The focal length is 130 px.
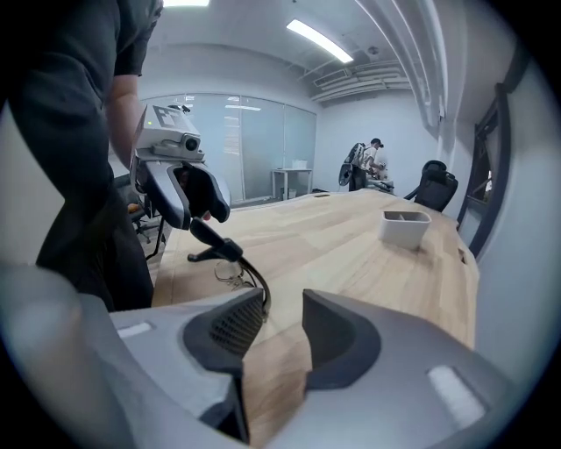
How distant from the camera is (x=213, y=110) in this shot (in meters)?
2.101

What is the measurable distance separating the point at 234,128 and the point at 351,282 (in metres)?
3.422

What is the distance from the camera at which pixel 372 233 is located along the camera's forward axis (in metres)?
0.347

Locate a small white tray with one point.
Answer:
[404, 227]

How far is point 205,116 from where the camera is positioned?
2075mm

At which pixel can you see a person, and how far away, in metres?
(374, 162), 2.748 metres

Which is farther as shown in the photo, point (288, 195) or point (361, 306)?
point (288, 195)

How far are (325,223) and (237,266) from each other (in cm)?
29.2

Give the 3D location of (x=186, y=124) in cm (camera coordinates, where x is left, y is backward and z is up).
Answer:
(14.5, -14.7, 15.1)

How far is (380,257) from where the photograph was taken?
251mm

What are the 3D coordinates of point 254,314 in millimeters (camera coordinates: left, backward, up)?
(20, -89, -71)

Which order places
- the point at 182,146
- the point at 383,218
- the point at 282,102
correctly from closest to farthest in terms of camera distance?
the point at 182,146 → the point at 383,218 → the point at 282,102

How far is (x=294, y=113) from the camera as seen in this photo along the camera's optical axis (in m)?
3.090

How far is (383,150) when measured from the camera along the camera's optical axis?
8.198 ft

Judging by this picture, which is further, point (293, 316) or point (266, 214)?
point (266, 214)

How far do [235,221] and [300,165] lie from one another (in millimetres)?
3313

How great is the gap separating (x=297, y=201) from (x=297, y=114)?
13.001 feet

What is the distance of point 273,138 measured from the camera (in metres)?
3.110

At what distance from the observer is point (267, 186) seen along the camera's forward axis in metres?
3.531
